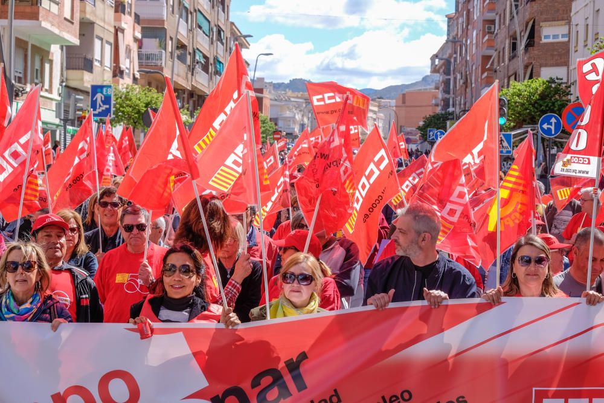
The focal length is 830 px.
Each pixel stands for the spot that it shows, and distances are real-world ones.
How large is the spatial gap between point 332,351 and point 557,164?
2.55m

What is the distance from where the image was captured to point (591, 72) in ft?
19.2

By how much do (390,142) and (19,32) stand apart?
19483 millimetres

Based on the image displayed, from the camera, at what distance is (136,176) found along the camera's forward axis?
545cm

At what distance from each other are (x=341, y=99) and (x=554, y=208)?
3.14 meters

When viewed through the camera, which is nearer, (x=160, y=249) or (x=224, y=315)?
(x=224, y=315)

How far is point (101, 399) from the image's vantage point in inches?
185

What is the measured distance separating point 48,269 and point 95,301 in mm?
500

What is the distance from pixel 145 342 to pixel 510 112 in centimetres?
3008

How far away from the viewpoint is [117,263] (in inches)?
228

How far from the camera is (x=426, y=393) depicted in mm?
4582

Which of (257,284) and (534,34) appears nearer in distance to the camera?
(257,284)

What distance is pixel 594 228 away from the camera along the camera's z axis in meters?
4.97

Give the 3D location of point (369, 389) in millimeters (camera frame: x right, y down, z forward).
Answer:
(374, 1042, 4629)

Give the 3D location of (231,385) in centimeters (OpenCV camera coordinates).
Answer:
(-40, 103, 469)

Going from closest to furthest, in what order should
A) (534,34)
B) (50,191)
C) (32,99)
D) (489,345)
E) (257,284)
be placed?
(489,345) < (257,284) < (32,99) < (50,191) < (534,34)

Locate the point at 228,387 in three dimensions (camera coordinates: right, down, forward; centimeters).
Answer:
(-41, 105, 469)

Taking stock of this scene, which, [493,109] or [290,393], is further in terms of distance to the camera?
[493,109]

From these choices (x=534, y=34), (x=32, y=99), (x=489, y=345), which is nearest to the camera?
(x=489, y=345)

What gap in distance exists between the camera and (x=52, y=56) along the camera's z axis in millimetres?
33375

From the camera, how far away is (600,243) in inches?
245

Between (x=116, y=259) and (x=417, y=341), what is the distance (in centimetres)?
228

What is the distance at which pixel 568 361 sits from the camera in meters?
4.61
